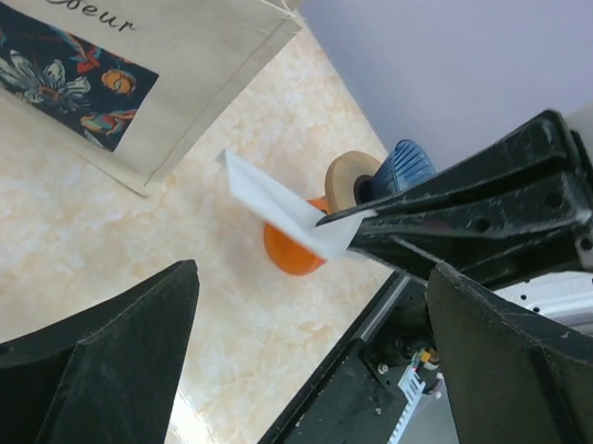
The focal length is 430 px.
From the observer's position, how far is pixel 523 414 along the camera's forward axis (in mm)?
80

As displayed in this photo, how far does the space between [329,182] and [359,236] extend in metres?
0.210

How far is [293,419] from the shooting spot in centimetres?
46.5

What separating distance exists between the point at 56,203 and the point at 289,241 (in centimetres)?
23.9

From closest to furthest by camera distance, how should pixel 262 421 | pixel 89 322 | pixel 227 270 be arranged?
1. pixel 89 322
2. pixel 262 421
3. pixel 227 270

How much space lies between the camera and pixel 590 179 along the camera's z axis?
0.192 m

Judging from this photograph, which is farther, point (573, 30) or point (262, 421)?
point (573, 30)

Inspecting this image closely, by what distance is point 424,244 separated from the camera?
22.9 centimetres

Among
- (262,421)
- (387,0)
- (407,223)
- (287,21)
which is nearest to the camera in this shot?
(407,223)

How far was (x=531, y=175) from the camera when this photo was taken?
0.199 meters

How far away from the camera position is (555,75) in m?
0.640

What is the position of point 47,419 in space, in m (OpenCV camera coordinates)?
(-0.039, 0.031, 0.068)

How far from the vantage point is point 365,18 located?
30.45 inches

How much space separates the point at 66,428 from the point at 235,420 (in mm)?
387

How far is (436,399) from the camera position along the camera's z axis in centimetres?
62.1

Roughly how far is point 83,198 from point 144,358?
34.7cm

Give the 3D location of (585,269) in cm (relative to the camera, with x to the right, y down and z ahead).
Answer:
(13.5, 2.2, 19.5)

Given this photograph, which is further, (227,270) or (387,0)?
(387,0)

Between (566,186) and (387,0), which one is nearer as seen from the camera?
(566,186)

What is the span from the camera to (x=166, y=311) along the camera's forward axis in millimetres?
119

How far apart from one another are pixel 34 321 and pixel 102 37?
0.226 m

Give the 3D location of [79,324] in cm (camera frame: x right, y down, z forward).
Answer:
(-4.6, 2.2, 9.1)

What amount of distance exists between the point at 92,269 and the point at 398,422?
417 millimetres
